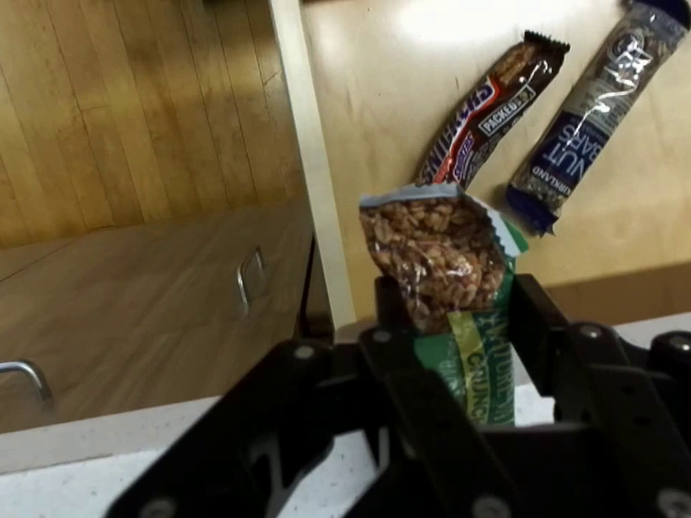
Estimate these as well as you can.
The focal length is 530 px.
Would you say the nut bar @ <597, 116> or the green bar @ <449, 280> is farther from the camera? the nut bar
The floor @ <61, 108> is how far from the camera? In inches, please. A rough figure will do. about 39 inches
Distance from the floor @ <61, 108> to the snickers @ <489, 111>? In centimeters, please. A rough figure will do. about 93 centimeters
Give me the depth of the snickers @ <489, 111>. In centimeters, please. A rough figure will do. about 32 centimeters
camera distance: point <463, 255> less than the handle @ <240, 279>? yes
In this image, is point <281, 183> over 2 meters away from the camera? no
